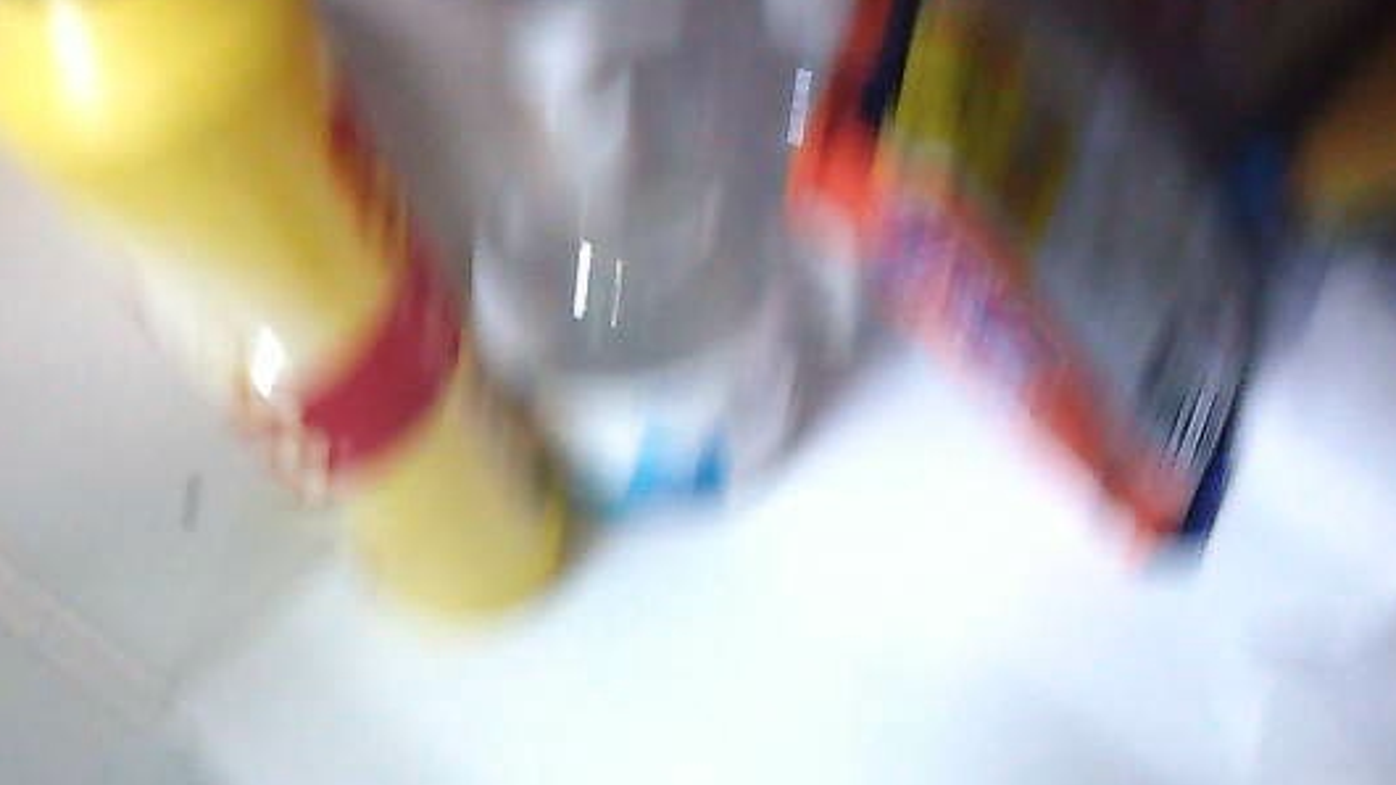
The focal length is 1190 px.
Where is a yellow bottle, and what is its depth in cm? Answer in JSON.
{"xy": [154, 67], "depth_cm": 20.9}
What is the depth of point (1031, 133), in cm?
30.0
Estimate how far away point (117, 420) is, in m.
0.309
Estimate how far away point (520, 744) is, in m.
0.351
